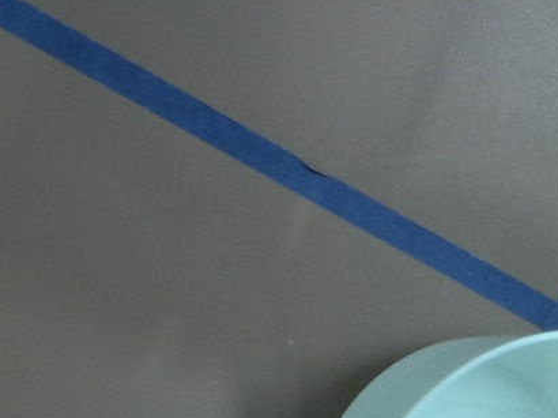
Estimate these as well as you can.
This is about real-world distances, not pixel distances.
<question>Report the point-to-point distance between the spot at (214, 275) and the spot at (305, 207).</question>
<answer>Roughly 0.034 m.</answer>
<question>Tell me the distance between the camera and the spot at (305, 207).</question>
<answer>Roughly 0.191 m.</answer>
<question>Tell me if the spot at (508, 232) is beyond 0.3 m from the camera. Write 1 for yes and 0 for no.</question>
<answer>0</answer>
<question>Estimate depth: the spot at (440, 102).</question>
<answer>Roughly 0.194 m.</answer>
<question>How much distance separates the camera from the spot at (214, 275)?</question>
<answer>Roughly 0.188 m.</answer>
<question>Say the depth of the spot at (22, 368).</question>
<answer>Roughly 0.183 m.</answer>
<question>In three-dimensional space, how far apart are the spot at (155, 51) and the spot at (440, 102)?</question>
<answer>Roughly 0.086 m.</answer>
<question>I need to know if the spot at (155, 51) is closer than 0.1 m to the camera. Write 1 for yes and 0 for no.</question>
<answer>0</answer>
